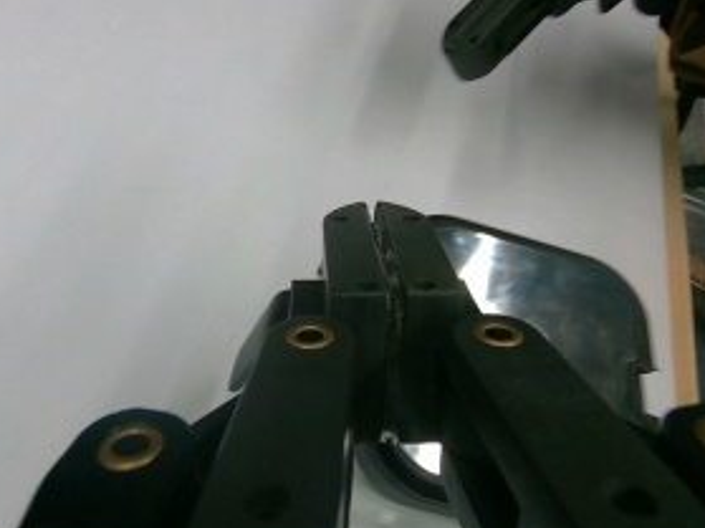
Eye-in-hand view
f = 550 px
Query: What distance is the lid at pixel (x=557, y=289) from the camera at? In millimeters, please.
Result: ~142 millimeters.
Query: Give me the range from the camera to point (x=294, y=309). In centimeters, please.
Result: ~9.2 centimeters.
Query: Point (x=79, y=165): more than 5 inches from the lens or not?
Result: Yes.
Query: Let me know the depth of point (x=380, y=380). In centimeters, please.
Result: ~8.6 centimeters.
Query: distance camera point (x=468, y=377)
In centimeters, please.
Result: ~7.1 centimeters.
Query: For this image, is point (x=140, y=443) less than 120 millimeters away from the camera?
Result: Yes.
